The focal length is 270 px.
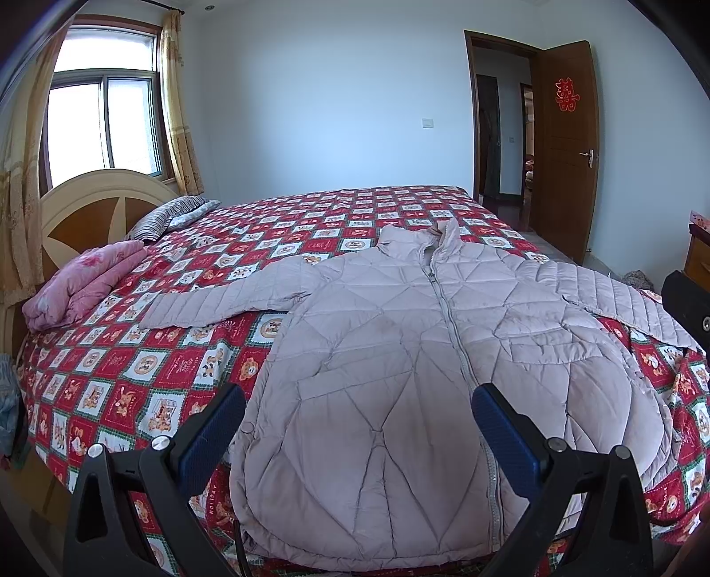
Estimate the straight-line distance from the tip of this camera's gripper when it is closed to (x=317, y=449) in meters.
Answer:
0.14

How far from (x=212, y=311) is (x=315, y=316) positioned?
0.23 m

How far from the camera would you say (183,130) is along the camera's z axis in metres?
1.39

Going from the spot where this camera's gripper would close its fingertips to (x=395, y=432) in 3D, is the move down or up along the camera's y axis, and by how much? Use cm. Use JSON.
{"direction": "down", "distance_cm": 8.0}

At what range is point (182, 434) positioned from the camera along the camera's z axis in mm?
66

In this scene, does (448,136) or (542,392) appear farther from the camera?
(448,136)

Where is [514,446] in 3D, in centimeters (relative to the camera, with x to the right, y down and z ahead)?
(4.9, 4.4, 6.7)

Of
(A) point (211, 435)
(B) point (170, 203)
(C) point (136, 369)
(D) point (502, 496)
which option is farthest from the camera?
(B) point (170, 203)

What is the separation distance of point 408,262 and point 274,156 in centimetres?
210.4

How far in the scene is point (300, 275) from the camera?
46.9 cm

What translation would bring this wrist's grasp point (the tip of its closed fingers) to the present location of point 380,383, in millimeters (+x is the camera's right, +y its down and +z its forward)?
(22, 45, 146)

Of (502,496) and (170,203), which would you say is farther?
(170,203)

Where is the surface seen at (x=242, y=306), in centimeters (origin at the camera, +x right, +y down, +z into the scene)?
(-19.9, 0.0, 44.0)

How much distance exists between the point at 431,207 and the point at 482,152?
325.5 cm

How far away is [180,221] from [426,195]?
125.6cm

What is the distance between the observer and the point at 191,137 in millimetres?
1500

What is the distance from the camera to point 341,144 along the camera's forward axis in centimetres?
200.4

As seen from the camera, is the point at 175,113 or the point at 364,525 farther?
the point at 175,113

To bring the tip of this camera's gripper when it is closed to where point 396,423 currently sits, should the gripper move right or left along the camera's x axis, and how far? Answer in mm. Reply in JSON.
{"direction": "right", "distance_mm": 36}

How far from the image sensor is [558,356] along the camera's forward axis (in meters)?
0.26

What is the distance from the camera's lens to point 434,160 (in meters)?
2.05

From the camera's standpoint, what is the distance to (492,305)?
37.9 cm

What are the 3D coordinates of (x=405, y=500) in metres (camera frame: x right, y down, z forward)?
(0.039, 0.161, 0.183)

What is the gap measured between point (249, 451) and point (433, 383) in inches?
7.90

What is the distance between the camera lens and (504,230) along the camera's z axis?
28.74 inches

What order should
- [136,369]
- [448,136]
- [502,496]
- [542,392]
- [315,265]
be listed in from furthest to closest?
1. [448,136]
2. [315,265]
3. [136,369]
4. [542,392]
5. [502,496]

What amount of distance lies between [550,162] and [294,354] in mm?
2794
